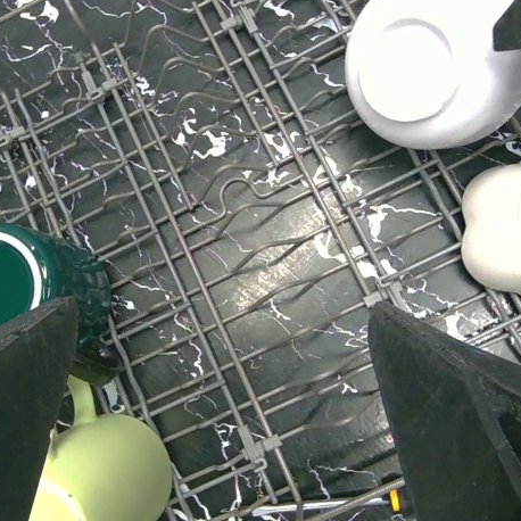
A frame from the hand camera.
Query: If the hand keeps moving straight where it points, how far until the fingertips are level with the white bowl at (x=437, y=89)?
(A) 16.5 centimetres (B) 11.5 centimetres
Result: (A)
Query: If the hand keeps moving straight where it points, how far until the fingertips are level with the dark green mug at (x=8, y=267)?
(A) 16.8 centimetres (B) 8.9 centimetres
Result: (B)
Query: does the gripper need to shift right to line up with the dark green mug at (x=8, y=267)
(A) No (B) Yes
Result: (A)
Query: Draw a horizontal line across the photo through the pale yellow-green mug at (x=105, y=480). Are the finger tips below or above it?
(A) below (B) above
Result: (B)
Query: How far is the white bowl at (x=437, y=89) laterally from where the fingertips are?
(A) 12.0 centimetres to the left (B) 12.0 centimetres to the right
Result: (B)
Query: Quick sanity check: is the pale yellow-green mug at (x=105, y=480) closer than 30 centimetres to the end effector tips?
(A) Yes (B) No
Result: (A)
